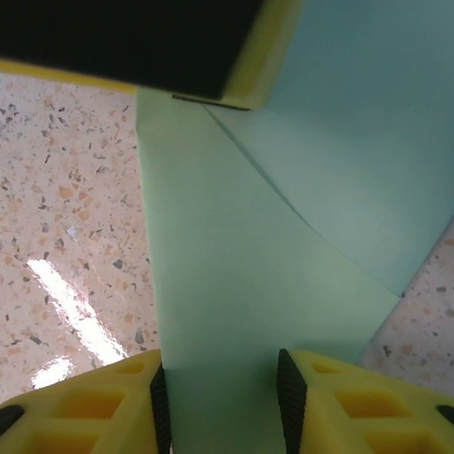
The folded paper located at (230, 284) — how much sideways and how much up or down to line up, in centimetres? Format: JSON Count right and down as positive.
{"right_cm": 0.1, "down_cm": -1.0}
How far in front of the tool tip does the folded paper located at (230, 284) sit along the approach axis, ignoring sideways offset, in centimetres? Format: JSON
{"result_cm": 2.3}
